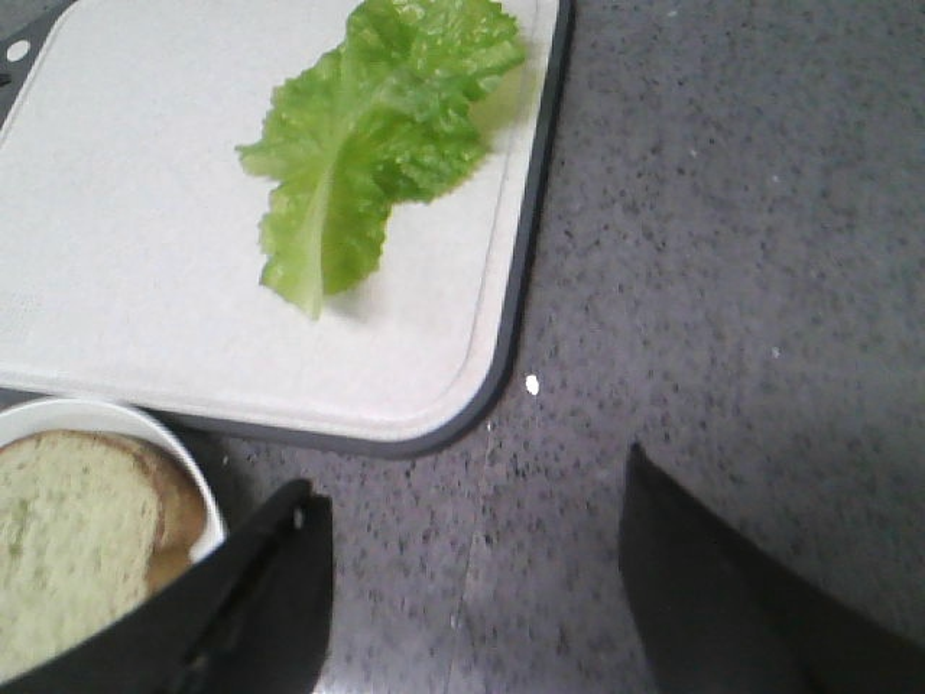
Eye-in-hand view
Prompt: In the image from the wrist camera, what shift lines the gripper up on the lettuce?
Response: 1.6 in left; 1.7 in up

Prompt: How far are the gripper fingertips from the bread at (x=101, y=513)?
Response: ~7.8 in

Prompt: What is the depth gap between the gripper fingertips and the lettuce, along the approach direction only?
Response: ~8.5 in

